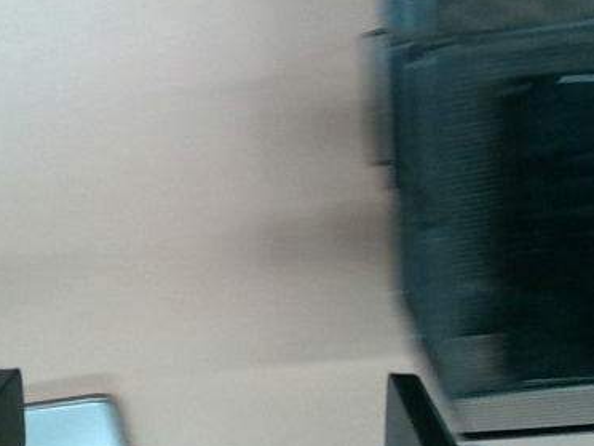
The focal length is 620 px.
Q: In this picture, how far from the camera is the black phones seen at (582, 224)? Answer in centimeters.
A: 31 centimeters
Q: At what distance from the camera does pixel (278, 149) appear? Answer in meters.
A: 0.43 meters
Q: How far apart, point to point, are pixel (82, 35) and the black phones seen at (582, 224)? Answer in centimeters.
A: 32 centimeters
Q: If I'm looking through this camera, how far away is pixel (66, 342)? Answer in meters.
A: 0.47 meters
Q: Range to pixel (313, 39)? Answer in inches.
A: 16 inches
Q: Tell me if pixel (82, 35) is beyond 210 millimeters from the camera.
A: Yes
